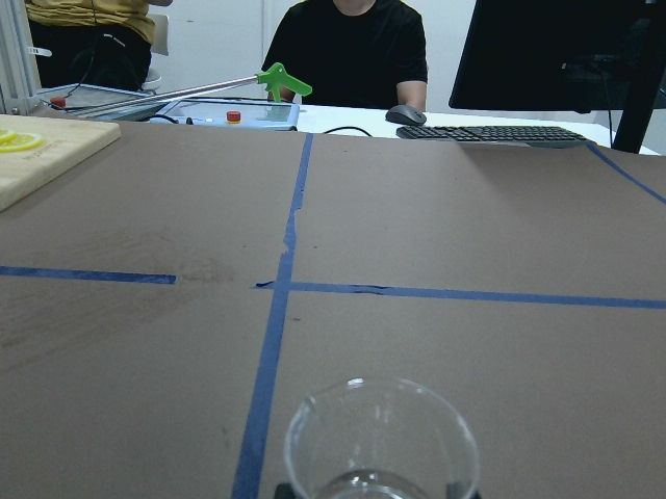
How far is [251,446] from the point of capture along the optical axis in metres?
0.209

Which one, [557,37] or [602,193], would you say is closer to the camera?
[602,193]

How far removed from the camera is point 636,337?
0.300 m

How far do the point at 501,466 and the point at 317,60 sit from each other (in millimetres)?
1457

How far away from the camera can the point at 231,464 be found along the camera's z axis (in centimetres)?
20.0

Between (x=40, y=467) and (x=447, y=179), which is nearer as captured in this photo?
(x=40, y=467)

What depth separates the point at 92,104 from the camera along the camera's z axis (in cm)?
103.6

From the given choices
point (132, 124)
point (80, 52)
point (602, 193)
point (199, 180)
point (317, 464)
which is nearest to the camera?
point (317, 464)

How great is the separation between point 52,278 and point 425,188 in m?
0.352

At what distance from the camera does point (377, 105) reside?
151.4 cm

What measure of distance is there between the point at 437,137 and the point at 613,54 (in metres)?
0.362

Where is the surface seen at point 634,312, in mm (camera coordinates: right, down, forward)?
(203, 44, 325)

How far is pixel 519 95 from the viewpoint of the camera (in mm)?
739

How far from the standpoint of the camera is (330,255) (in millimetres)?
366

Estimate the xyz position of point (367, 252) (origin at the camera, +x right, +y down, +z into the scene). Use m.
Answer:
(0.026, 0.003, 0.376)

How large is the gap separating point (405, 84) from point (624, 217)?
42.56 inches

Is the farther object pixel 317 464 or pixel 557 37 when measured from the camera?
pixel 557 37

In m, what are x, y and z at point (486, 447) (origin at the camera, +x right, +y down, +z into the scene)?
(0.069, 0.090, 0.217)

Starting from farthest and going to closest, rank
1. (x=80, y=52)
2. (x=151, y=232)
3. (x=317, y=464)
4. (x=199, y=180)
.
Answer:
(x=80, y=52) → (x=199, y=180) → (x=151, y=232) → (x=317, y=464)

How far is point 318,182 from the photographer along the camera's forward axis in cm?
50.4

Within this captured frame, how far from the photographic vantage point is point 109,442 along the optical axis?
0.205 metres

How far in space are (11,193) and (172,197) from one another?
0.127 meters

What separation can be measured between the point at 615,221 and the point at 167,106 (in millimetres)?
930
